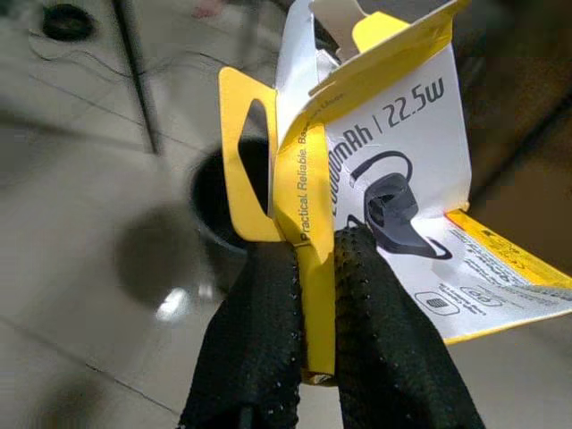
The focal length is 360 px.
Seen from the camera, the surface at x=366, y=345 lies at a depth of 2.5 in.
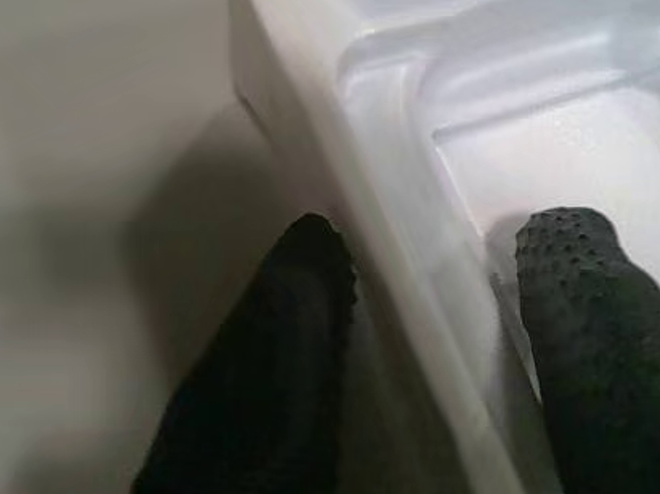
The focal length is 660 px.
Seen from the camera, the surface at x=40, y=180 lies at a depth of 5.1 in.
